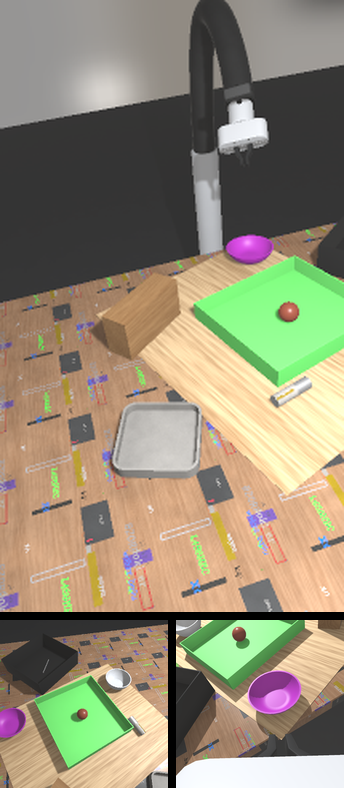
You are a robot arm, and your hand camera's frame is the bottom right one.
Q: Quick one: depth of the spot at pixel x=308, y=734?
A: About 41 inches from the camera.
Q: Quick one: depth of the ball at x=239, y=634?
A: About 19 inches from the camera.
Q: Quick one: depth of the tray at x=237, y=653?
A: About 19 inches from the camera.
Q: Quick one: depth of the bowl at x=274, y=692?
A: About 15 inches from the camera.
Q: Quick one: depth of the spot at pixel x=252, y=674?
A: About 17 inches from the camera.
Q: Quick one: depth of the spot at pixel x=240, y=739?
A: About 13 inches from the camera.
